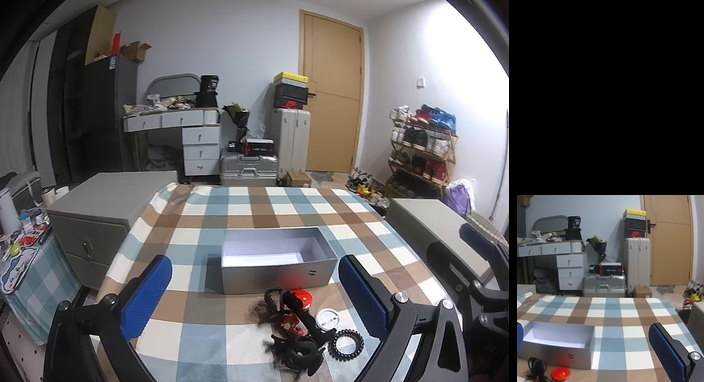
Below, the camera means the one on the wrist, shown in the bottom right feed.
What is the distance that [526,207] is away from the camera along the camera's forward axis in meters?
1.929

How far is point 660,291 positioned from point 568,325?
1950 mm

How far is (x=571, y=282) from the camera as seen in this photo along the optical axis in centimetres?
187.8

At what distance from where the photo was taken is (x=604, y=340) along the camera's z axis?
40.7cm

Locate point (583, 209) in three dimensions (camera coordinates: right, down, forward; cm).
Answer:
(-37.6, -118.4, 200.4)

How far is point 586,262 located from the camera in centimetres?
199.8

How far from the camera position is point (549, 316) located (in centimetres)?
52.2

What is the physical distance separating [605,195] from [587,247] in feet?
2.837

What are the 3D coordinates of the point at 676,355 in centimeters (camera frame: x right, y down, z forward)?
(4.1, 3.9, 7.7)

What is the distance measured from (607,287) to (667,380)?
1391 mm

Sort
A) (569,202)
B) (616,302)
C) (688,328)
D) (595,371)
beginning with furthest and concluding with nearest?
(569,202) → (616,302) → (688,328) → (595,371)

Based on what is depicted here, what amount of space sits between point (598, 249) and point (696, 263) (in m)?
1.672

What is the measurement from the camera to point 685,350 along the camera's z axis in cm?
7.9

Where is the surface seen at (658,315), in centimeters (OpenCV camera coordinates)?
(18.4, 10.1, 54.6)

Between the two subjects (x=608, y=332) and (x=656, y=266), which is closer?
(x=608, y=332)

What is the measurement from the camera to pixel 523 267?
1.938m

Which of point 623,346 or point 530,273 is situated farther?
point 530,273

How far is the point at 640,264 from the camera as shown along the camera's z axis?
1.761m

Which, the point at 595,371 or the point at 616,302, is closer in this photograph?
the point at 595,371

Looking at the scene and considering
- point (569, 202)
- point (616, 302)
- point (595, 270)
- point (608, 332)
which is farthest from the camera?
point (569, 202)

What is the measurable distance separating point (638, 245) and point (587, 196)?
44.66 inches

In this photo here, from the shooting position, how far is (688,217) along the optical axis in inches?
80.44

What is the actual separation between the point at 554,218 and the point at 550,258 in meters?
0.634
